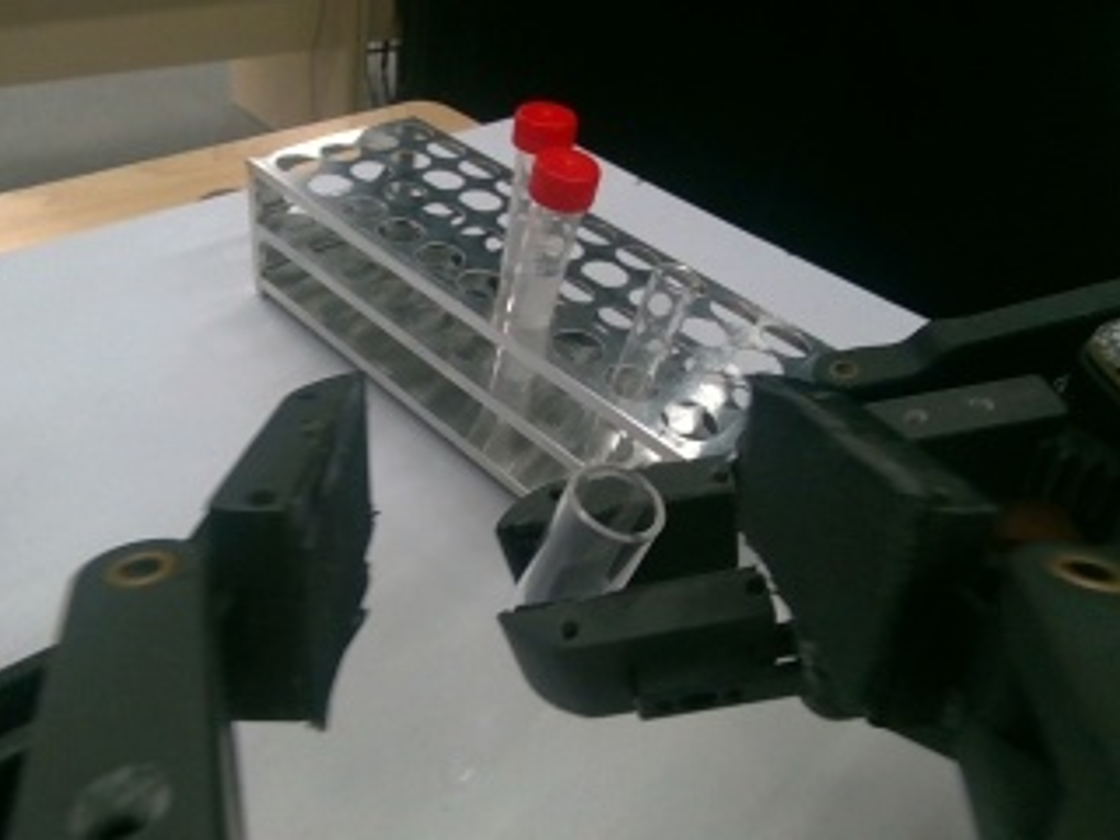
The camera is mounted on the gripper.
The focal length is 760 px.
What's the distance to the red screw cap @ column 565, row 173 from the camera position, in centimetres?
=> roughly 22.6 cm
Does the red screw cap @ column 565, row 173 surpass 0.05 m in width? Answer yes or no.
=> no
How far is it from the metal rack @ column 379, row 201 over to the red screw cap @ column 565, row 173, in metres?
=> roughly 0.121 m
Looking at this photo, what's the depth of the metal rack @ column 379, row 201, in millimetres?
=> roughly 324 mm
